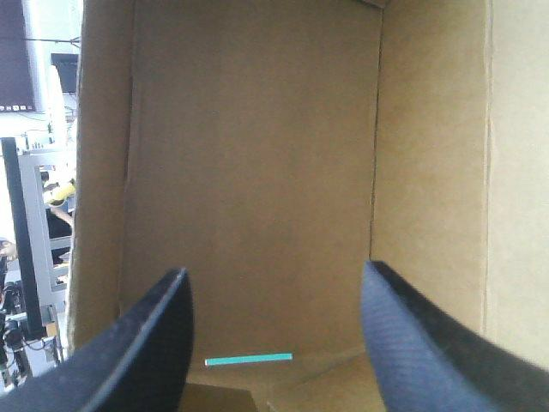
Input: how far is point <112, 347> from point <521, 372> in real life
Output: 6.9 cm
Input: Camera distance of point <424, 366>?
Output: 7.6 cm
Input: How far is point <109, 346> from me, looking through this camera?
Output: 7.9 cm
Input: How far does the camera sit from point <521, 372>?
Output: 6.6 cm
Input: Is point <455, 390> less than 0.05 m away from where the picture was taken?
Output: no
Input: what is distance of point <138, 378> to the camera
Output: 7.7 cm
